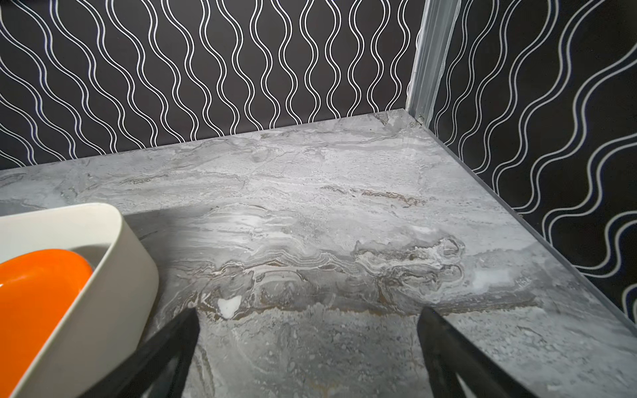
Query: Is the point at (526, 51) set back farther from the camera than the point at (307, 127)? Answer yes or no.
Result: no
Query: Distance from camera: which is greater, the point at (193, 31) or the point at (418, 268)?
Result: the point at (193, 31)
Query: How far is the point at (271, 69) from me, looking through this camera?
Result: 15.8 inches
